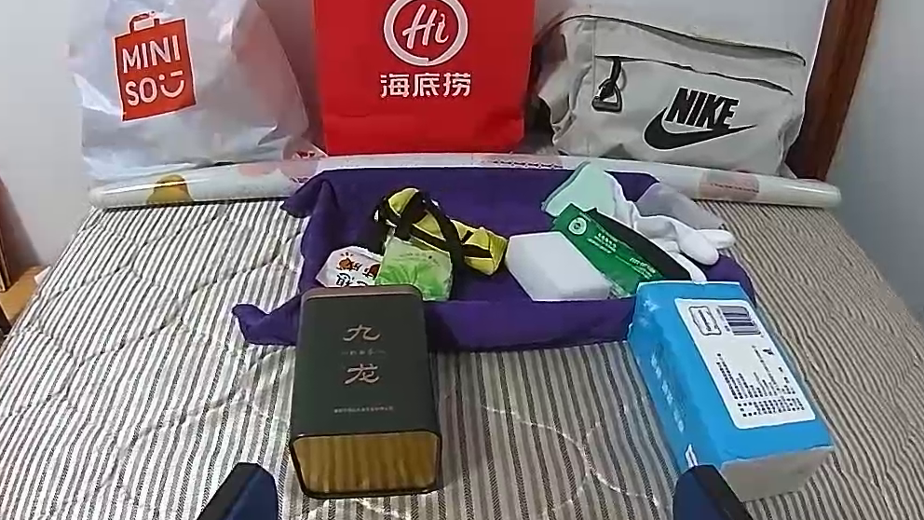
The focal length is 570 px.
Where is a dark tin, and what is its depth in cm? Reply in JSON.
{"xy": [364, 392], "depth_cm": 30.0}
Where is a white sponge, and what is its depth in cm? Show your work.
Location: (561, 266)
Opposite edges: (507, 268), (591, 265)
Apparent size = sqrt((591 - 507)^2 + (268 - 265)^2) = 84 px
Physical size: about 6.9 cm
Depth = focal length * physical size / apparent size = 570 * 6.9 / 84 = 46.8 cm
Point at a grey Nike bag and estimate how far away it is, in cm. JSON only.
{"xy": [682, 100], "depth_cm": 58.4}
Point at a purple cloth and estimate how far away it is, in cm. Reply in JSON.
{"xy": [533, 317], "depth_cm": 40.3}
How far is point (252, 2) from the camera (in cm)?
46.4
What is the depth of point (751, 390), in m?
0.324
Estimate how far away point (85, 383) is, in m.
0.363
